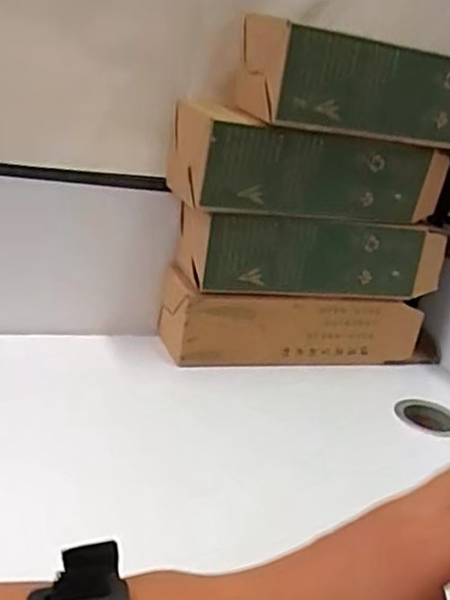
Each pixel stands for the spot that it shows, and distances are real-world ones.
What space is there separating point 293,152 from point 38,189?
202mm

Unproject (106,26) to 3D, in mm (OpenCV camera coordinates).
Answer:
(-86, -196, 532)

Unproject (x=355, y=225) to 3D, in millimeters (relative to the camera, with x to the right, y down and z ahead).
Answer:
(110, -60, 585)

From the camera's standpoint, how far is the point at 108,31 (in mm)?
534

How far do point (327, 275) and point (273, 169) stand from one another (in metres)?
0.111

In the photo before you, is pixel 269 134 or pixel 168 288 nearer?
pixel 269 134

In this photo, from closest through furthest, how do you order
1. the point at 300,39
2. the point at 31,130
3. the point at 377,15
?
the point at 300,39
the point at 31,130
the point at 377,15

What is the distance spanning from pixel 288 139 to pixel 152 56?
4.90 inches

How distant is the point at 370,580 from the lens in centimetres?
22.3

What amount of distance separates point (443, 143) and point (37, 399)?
0.394m

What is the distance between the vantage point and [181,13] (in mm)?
543

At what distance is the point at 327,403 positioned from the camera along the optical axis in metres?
0.595

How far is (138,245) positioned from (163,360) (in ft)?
0.363

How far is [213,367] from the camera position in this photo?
585mm

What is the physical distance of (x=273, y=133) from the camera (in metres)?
0.515

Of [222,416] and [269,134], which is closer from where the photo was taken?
[269,134]

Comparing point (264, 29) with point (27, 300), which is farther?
point (27, 300)

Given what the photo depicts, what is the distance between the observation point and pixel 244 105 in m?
0.549

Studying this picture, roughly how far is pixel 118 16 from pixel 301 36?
0.455 ft

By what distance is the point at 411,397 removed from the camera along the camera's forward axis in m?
0.588

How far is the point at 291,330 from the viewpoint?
59.8cm

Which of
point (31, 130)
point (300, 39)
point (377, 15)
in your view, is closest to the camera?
point (300, 39)

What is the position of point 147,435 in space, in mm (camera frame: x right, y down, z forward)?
(-66, 115, 573)
